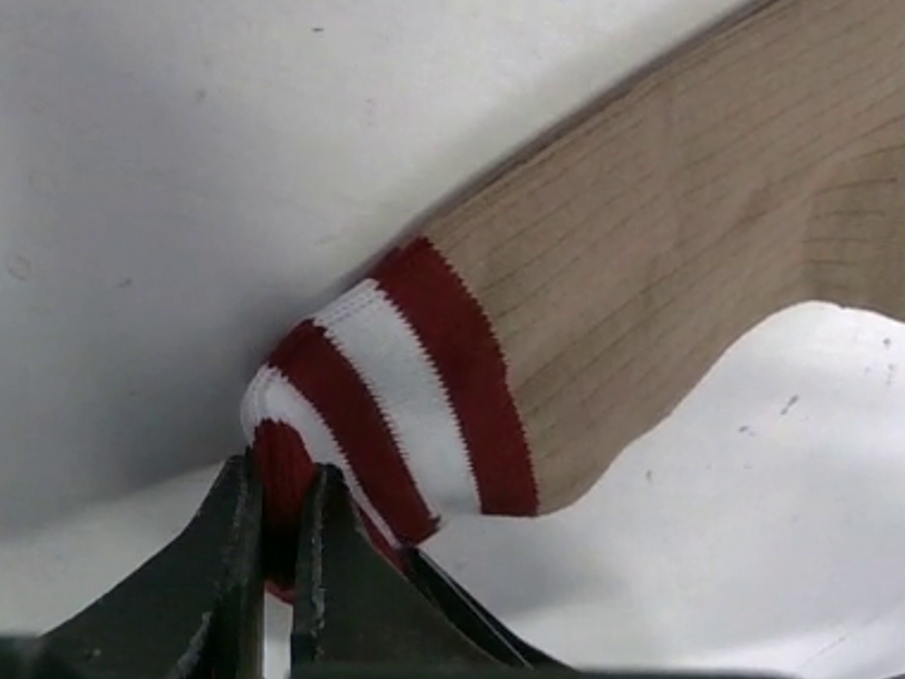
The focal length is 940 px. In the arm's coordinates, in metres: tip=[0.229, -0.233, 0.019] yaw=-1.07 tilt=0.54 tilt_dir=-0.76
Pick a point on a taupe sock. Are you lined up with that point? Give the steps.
Taupe sock: pixel (787, 163)
Going straight down, the gripper lands at: (258, 431)
Offset right in the image ≈ 0.103 m
Offset up in the image ≈ 0.028 m
Image right, in the arm's axes = (cos(yaw), sin(yaw)) = (cos(-1.07), sin(-1.07)) = (0.480, -0.877)
Image up, in the arm's axes = (-sin(yaw), cos(yaw)) = (0.877, 0.480)
Move = offset right · image right + offset up · image up = 0.103 · (0.480, -0.877) + 0.028 · (0.877, 0.480) = (0.074, -0.077) m
New position = tip + move = (0.229, -0.233) + (0.074, -0.077) = (0.303, -0.310) m
Distance to move = √(0.074² + (-0.077)²) = 0.107 m
Lined up (within 0.02 m)? 0.107 ≥ 0.02, so no
